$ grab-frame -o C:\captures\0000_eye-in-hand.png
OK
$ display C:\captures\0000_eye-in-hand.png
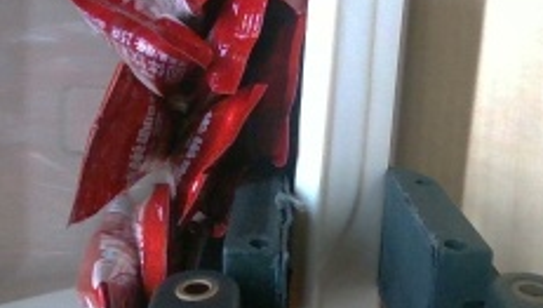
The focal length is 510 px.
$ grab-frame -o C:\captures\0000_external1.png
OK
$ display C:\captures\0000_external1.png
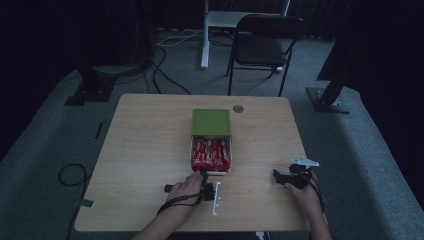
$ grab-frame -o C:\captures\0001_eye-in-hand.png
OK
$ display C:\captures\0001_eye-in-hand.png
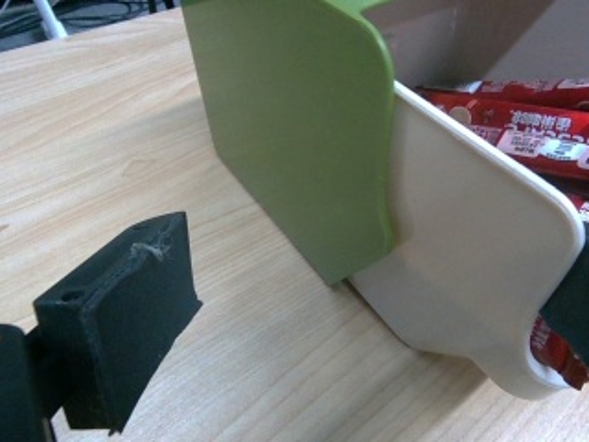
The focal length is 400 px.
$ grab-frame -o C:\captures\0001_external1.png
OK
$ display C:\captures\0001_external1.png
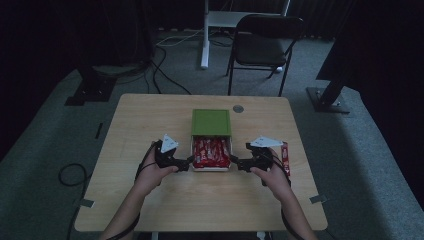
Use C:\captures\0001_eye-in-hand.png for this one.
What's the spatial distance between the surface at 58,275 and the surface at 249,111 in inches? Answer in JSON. {"estimate_in": 4.9}
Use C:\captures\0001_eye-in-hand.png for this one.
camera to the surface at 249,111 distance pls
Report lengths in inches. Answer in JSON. {"estimate_in": 7.0}
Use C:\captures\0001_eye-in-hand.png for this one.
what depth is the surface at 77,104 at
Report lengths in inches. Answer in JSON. {"estimate_in": 11.6}
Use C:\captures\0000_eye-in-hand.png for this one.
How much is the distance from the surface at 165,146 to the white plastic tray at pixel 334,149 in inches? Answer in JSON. {"estimate_in": 1.9}
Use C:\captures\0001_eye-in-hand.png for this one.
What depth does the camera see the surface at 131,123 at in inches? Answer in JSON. {"estimate_in": 11.0}
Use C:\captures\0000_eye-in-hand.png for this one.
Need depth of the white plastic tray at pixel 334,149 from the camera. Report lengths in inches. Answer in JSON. {"estimate_in": 3.7}
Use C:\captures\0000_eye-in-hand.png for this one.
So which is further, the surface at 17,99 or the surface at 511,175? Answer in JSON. {"estimate": "surface at 17,99"}
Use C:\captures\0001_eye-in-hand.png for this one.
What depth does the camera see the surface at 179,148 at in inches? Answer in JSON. {"estimate_in": 10.3}
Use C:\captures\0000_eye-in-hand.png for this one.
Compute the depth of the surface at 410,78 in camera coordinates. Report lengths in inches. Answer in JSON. {"estimate_in": 6.0}
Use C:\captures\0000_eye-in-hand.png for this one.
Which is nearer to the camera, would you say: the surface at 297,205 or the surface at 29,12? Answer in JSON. {"estimate": "surface at 297,205"}
